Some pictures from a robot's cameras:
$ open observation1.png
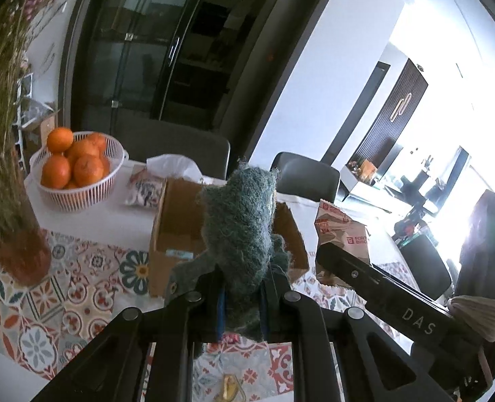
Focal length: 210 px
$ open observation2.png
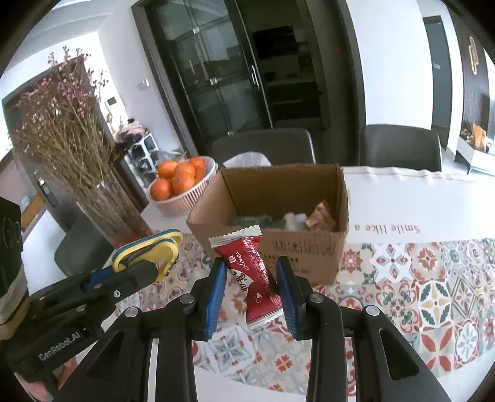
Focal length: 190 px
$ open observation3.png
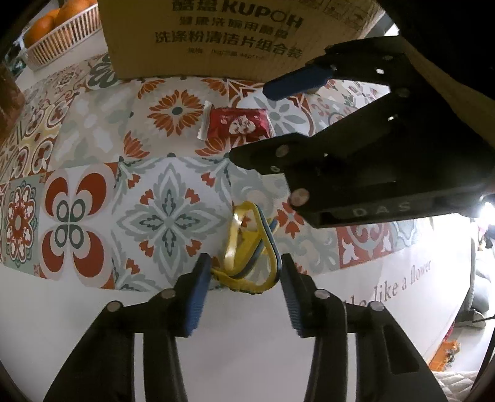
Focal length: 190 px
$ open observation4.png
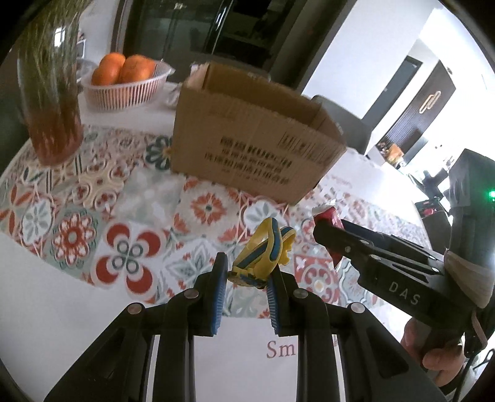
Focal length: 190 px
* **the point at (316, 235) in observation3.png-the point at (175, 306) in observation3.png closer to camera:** point at (175, 306) in observation3.png
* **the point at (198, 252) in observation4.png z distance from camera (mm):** 240
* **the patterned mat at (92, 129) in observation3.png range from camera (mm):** 127
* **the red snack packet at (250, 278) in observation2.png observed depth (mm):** 111
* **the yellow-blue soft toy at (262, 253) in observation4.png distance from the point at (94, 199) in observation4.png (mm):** 264
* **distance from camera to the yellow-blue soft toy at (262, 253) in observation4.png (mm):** 106
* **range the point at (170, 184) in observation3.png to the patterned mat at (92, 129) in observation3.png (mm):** 107
